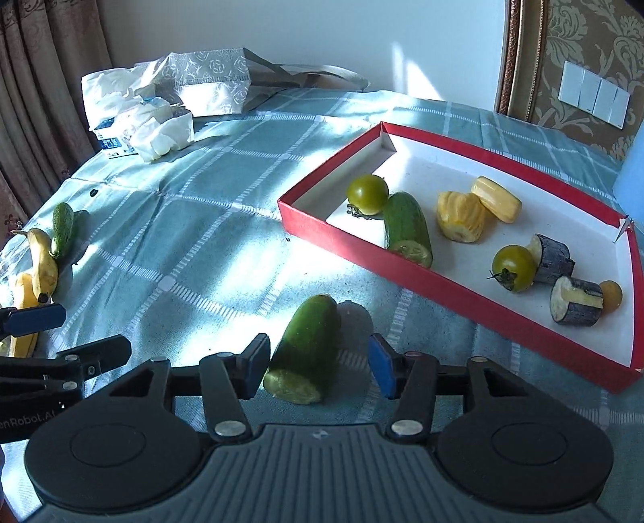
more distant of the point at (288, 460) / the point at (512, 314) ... the point at (512, 314)
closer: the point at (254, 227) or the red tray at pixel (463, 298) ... the red tray at pixel (463, 298)
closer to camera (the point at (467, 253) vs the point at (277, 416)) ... the point at (277, 416)
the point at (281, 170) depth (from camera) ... 33 cm
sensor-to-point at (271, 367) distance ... 13 cm
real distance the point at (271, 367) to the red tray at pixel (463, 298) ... 12 cm
